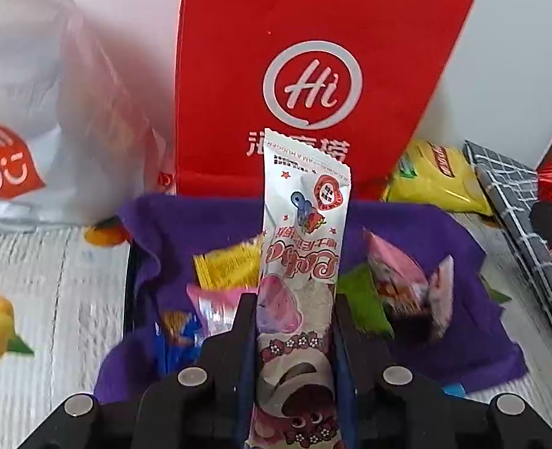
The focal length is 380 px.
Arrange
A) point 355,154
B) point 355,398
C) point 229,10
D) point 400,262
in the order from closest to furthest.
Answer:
point 355,398 < point 229,10 < point 400,262 < point 355,154

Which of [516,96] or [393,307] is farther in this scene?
[516,96]

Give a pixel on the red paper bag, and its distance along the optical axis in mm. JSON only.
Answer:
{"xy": [318, 79], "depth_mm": 288}

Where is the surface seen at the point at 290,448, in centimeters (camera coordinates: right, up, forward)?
(0.4, -6.6, 9.7)

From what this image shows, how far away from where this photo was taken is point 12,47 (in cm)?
17.8

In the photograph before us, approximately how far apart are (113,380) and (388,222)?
1.022 ft

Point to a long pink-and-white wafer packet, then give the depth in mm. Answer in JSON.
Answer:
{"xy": [299, 305], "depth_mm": 109}

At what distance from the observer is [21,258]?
0.981ft

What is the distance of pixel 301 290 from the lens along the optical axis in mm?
111

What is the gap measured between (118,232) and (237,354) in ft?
0.963

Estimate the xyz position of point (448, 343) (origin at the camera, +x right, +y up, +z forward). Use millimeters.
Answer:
(163, -115, 319)

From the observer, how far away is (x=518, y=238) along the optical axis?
400mm

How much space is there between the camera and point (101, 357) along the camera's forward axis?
0.259m

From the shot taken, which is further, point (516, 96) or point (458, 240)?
point (516, 96)

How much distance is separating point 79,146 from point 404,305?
29.5 centimetres

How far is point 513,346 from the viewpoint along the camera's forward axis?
287 mm

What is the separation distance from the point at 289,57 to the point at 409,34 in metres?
0.100

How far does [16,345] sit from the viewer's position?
0.244m

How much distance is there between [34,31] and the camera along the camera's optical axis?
0.186 m

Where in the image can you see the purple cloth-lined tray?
(452, 250)
